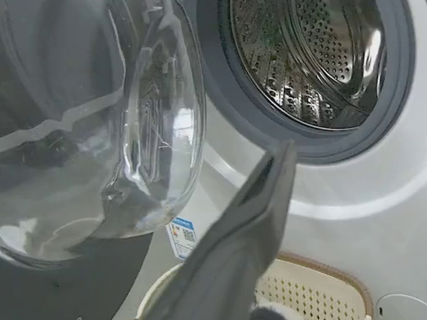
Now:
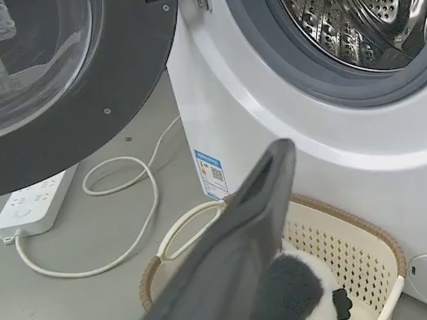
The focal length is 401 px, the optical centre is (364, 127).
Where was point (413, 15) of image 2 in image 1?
[367, 74]
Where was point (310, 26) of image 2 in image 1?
[274, 90]
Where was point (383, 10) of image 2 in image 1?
[339, 72]
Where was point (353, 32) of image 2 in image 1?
[313, 93]
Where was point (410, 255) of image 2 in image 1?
[376, 296]
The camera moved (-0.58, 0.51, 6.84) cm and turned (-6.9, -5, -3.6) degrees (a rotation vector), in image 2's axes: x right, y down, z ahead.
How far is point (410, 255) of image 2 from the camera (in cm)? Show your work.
Same point in image 1: (376, 296)
Lens distortion: small
Corrected for the turn = (376, 296) rotated by (6.9, 5, 3.6) degrees = (401, 244)
Shift in y = 244 - 255 = -11 px
Pixels from centre = 244 - 127 = 117 px
Depth = (focal length * move down - pixels from centre * move ahead) / shift = (401 * 0.51 - 117 * 6.84) / (-11) = (204.51 - 800.28) / (-11) = -595.77 / (-11) = 54.2 cm
